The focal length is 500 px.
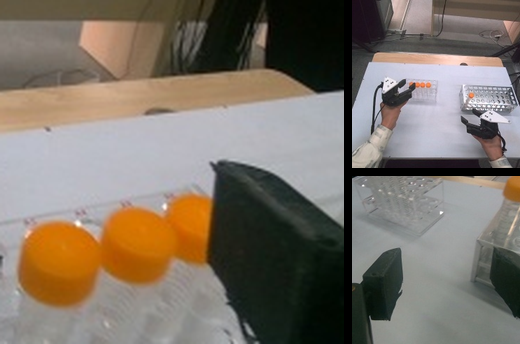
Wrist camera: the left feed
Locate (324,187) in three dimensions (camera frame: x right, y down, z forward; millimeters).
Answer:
(118, 14, 443)

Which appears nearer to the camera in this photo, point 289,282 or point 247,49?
point 289,282

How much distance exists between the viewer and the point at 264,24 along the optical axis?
5.385 feet

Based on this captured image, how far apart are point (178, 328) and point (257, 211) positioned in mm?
97

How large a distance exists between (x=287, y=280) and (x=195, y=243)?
66mm

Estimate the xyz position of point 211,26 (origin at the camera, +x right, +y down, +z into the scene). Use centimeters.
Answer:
(10.7, -43.4, 158.2)

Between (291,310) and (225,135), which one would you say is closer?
(291,310)

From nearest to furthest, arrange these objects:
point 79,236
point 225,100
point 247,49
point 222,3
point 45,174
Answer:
point 79,236, point 45,174, point 225,100, point 222,3, point 247,49

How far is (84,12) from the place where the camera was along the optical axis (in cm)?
162.8

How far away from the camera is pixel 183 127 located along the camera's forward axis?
0.46 metres

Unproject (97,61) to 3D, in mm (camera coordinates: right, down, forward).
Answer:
(-337, -502, 2272)

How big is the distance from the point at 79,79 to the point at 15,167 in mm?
1787

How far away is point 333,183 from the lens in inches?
17.92

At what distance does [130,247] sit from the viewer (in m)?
0.13

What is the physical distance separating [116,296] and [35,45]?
90.20 inches

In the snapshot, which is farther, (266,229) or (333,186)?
(333,186)

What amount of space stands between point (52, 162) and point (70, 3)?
1354mm

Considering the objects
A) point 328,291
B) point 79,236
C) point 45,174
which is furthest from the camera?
point 45,174

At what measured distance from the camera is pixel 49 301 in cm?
12.1

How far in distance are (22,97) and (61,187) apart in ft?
0.53

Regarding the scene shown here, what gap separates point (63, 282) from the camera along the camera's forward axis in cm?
11.9

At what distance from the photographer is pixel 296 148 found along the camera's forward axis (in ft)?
1.60

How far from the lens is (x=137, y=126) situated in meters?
0.44
